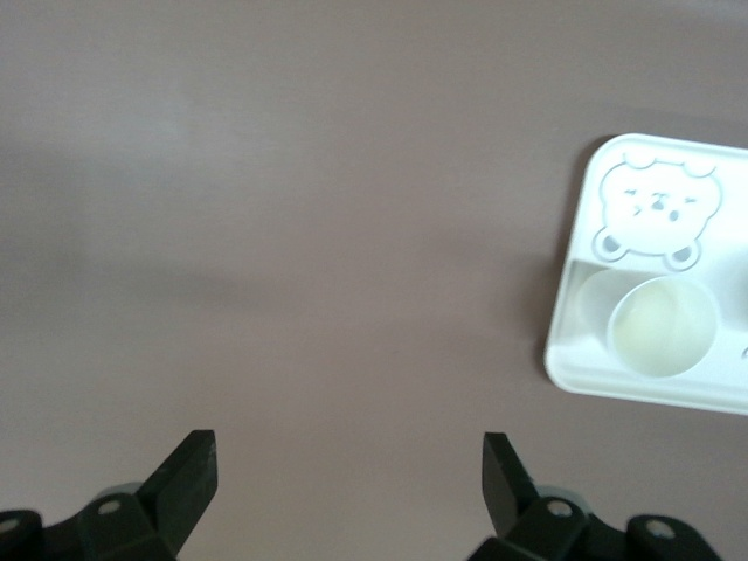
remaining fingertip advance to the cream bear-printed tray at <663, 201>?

About 8.7 inches along the axis.

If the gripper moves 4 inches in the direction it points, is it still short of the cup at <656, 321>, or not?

Yes

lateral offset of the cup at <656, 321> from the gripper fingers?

Roughly 9.4 inches right.

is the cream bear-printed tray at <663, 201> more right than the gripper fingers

Yes

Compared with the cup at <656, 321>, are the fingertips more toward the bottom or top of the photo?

The fingertips are closer to the bottom edge than the cup at <656, 321>.

